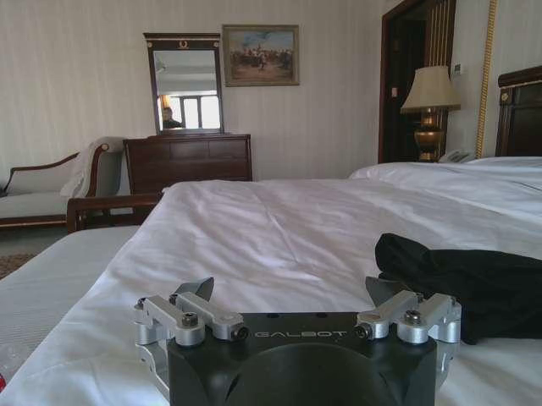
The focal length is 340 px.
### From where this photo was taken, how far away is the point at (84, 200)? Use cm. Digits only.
165.8

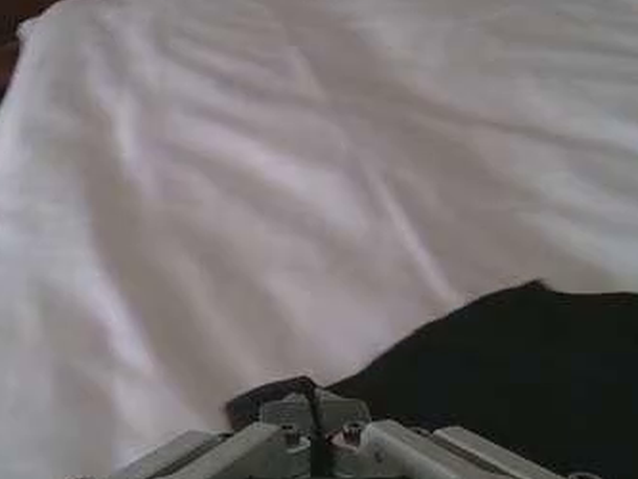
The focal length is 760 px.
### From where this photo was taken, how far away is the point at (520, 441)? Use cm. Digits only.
35.1

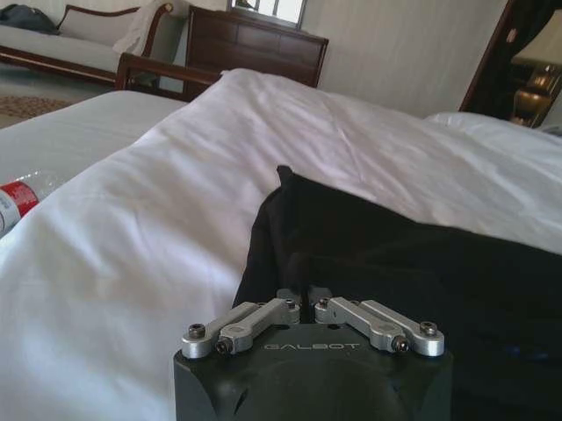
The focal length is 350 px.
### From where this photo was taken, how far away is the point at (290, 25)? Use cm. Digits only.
320.7

